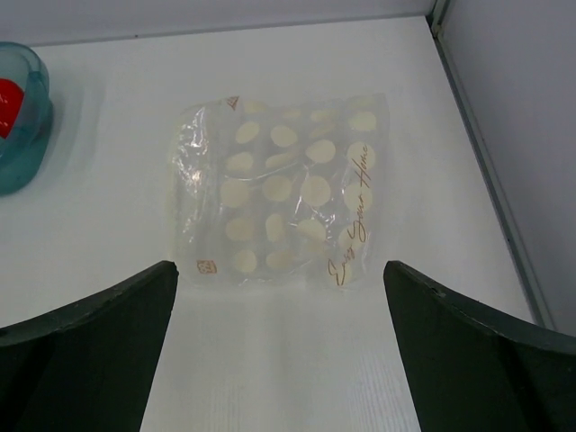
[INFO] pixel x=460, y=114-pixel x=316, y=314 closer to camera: pixel x=316, y=314
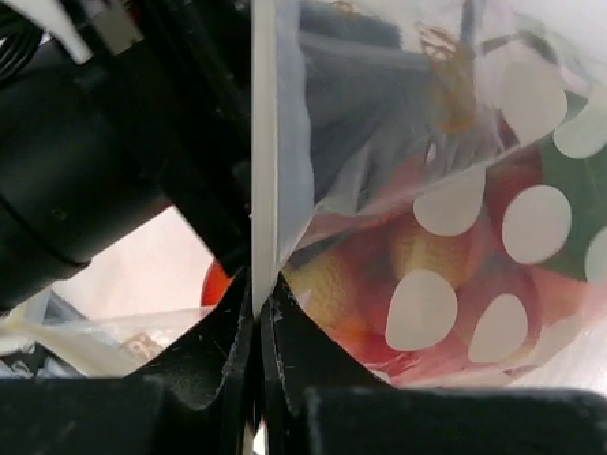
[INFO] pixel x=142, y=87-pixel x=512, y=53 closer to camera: pixel x=142, y=87
